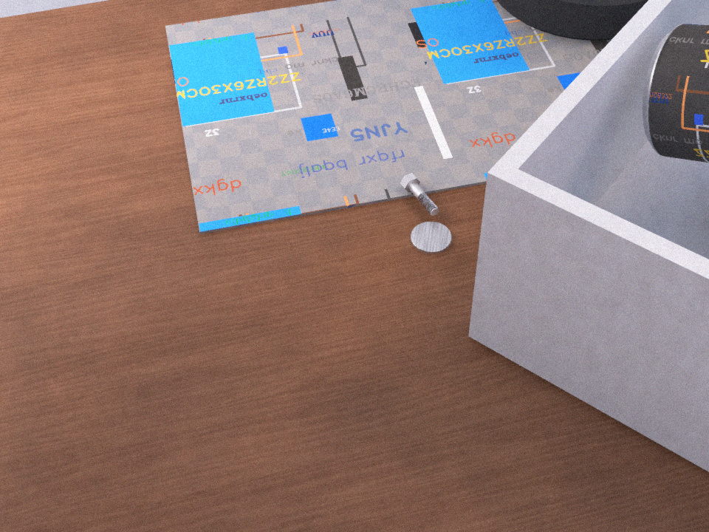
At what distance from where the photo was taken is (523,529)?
1.472 feet

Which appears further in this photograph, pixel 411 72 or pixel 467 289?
pixel 411 72

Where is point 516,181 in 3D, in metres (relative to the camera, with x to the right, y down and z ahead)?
(0.070, -0.036, 0.422)

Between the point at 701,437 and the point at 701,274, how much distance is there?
0.333ft

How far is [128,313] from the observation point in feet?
1.751

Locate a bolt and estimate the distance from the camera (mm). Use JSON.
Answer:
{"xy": [419, 193], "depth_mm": 576}

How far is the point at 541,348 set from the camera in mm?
483

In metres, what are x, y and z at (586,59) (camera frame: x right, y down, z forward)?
(0.157, -0.140, 0.664)

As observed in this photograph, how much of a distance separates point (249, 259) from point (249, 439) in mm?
117

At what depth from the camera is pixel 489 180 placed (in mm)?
428

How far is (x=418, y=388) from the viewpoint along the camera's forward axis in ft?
1.637

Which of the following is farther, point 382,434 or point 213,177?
point 213,177

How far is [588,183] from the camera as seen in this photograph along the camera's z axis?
53.8 cm

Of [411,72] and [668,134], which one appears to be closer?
[668,134]

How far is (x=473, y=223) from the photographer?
572mm

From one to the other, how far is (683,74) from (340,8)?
312mm

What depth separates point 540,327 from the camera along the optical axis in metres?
0.473

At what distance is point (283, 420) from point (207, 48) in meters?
0.305
